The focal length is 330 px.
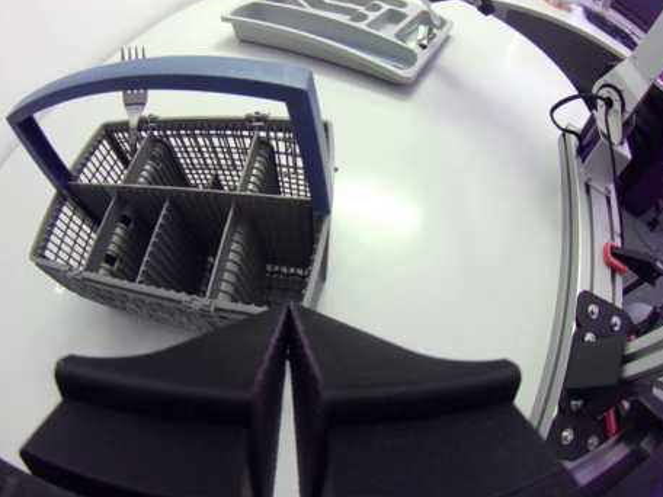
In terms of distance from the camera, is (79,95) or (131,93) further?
(131,93)

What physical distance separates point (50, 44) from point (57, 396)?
633 millimetres

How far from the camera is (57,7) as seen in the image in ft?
1.10

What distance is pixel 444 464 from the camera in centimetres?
3.4

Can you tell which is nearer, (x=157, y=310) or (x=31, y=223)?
(x=157, y=310)

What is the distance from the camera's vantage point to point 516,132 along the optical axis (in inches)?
16.05

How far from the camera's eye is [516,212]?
34.4 centimetres

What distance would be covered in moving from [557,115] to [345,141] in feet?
1.30

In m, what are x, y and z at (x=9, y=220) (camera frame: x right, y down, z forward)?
(-0.483, -0.032, 0.319)

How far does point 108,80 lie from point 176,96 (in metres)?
0.38

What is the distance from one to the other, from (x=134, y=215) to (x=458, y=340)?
0.30 meters

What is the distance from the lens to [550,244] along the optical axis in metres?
0.33

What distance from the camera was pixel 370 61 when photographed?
0.41 metres

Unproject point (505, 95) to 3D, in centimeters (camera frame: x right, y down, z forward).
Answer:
(29.7, -24.3, 45.0)

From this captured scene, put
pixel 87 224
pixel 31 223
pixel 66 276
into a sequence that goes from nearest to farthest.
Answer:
1. pixel 66 276
2. pixel 87 224
3. pixel 31 223

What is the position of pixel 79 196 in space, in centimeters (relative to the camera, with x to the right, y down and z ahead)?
(-21.0, -4.1, 21.6)

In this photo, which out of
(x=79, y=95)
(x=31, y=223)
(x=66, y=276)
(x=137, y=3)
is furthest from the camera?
(x=137, y=3)

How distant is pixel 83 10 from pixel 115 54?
0.14 metres

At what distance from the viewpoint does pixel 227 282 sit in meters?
0.20

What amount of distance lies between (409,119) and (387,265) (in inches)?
8.35

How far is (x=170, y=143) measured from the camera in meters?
0.26

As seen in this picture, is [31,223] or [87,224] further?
[31,223]

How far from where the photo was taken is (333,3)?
1.779 ft
